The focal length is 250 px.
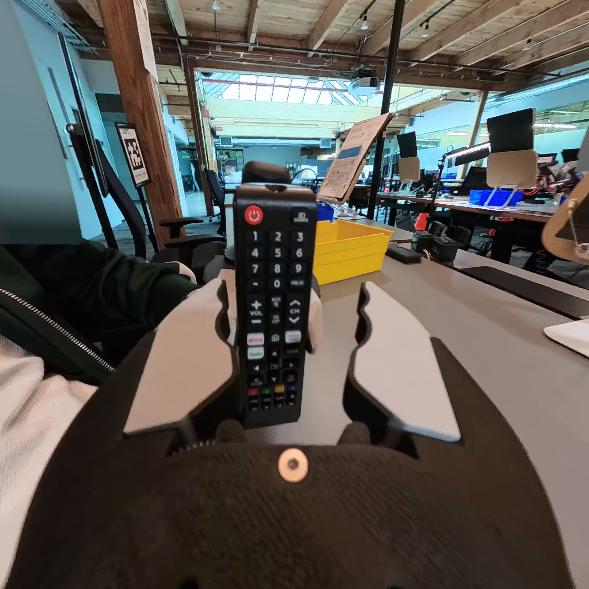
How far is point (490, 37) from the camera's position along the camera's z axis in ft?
15.872

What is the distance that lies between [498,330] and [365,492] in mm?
480

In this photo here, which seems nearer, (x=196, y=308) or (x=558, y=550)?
(x=558, y=550)

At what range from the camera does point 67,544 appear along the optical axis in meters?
0.043

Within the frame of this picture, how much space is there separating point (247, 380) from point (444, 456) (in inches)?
5.03

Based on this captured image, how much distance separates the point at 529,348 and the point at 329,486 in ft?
1.523

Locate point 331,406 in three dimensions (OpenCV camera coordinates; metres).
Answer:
(0.042, 0.124, 0.275)

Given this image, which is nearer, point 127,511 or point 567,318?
point 127,511

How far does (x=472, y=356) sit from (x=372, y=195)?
1.568m

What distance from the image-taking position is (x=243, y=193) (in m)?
0.122

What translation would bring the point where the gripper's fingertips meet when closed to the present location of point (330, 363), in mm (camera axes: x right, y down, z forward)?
(49, 102, 190)

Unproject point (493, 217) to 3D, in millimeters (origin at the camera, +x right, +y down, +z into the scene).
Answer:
(1494, -579, 1855)

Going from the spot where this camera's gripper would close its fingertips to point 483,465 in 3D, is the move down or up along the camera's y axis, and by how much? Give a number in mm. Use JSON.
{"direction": "down", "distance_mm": 45}

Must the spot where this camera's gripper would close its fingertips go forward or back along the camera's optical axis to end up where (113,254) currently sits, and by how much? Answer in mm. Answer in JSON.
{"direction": "forward", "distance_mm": 236}

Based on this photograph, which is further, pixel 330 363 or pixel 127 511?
pixel 330 363

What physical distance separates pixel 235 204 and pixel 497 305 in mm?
560

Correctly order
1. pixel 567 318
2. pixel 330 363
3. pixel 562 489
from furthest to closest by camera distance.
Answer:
pixel 567 318, pixel 330 363, pixel 562 489

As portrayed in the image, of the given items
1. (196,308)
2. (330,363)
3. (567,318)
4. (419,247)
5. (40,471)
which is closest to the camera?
(196,308)

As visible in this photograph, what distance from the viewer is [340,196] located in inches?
49.43

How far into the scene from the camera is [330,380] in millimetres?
310

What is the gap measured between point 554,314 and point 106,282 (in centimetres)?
75.1

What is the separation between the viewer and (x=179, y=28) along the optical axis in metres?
4.063

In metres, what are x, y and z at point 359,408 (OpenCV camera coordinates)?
(0.019, 0.033, 0.072)

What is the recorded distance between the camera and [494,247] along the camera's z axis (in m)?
1.993

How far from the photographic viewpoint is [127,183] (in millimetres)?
4539

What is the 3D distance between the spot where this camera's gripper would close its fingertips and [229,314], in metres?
0.058

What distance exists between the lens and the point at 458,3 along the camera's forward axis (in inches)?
156.27
